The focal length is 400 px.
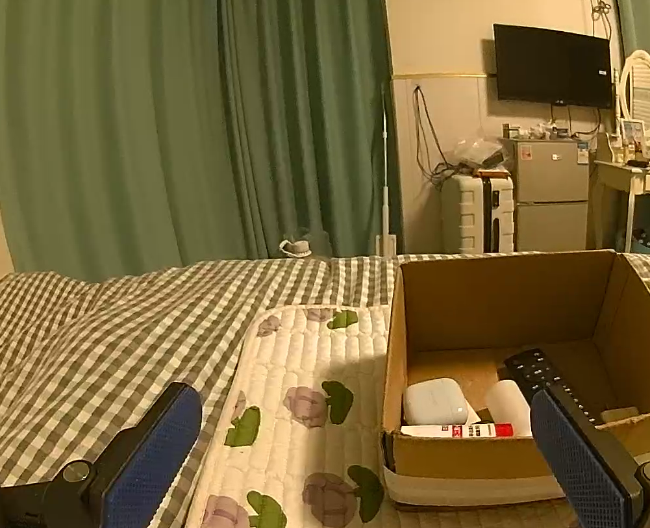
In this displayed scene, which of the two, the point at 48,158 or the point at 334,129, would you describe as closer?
the point at 48,158

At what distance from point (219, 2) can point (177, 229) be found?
138.7 centimetres

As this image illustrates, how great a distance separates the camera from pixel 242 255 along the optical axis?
88.76 inches

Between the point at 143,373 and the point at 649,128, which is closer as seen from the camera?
the point at 143,373

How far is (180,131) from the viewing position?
157.2cm

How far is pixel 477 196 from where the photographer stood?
165.9 centimetres

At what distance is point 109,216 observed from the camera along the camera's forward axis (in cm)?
115.0

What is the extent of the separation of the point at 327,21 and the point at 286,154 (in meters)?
0.797

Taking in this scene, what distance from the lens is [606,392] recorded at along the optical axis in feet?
0.958

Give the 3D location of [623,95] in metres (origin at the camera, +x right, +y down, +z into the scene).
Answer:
(1.647, -0.978, 1.632)

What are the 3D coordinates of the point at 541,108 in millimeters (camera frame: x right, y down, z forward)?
(1155, -861, 1828)

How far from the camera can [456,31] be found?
70.94 inches

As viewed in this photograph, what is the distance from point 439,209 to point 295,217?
814 mm

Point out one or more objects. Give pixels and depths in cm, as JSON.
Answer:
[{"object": "quilted floral mat", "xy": [315, 510], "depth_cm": 24.5}, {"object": "checked bedcover", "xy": [56, 341], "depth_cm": 35.5}, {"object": "cardboard box", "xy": [465, 455], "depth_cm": 19.8}]

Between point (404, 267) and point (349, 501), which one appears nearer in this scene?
point (349, 501)

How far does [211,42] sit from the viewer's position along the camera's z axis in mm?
1876

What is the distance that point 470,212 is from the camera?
1689 mm

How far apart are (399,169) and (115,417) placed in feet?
6.613
